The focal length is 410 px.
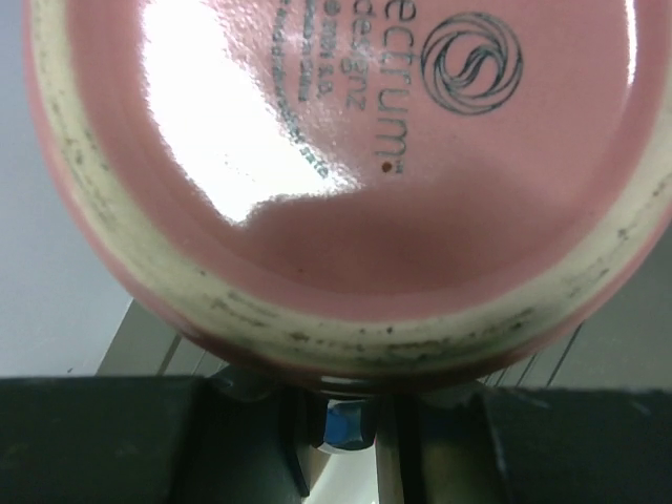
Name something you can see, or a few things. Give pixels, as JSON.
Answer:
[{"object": "pink floral mug", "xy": [348, 189]}]

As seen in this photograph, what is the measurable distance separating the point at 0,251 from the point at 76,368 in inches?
7.84

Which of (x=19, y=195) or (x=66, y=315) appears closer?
(x=19, y=195)

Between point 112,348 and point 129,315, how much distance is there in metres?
0.05

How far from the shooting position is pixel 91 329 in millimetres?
491

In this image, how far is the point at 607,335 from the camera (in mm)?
237

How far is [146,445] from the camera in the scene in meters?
0.03

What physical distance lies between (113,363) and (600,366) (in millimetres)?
525

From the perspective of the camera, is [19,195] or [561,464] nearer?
[561,464]

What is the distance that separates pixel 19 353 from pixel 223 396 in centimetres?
52.2

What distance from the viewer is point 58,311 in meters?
0.44

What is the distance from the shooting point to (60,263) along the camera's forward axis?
0.42m

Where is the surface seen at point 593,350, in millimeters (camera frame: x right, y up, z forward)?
(148, -57, 239)

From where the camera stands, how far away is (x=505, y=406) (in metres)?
0.03

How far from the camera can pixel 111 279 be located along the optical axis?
48.2 centimetres

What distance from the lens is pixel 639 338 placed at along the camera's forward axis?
0.23 meters

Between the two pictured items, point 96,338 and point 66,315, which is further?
point 96,338

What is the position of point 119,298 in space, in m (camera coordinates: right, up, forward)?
(-0.275, -0.057, 0.504)
